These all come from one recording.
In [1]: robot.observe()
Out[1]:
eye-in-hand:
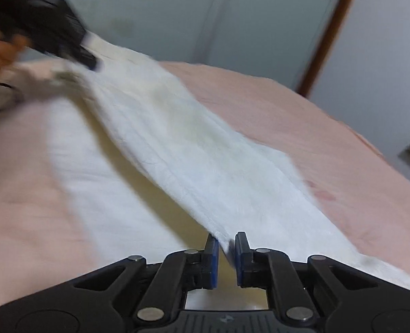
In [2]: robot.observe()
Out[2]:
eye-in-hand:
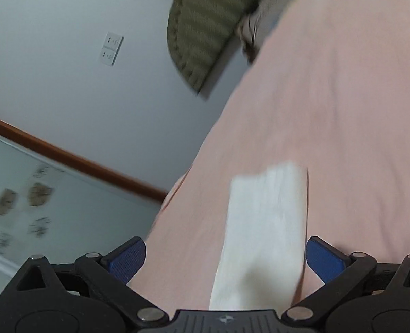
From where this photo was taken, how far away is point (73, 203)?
about 142.9 cm
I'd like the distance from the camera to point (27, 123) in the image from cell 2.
about 149.1 cm
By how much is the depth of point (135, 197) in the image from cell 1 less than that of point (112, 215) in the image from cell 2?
131.0 cm
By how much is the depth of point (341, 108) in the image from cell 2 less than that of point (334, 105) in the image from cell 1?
126.2 cm
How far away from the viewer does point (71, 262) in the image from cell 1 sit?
about 14.0 cm
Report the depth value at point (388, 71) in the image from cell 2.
about 16.7 cm
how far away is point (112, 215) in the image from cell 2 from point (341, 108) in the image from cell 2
about 153.2 cm
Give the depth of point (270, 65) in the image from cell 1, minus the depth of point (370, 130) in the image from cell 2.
117.9 cm
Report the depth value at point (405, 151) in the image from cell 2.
about 13.4 cm
